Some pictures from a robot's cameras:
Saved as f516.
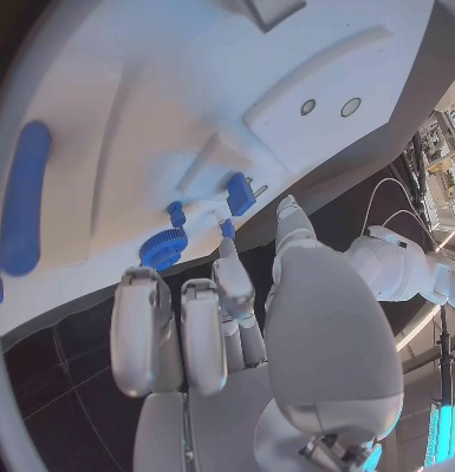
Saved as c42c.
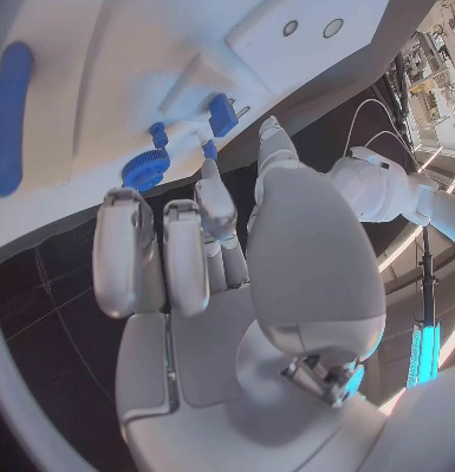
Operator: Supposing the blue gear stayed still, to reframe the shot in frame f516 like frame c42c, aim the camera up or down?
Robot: Down
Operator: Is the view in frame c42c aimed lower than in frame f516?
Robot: Yes
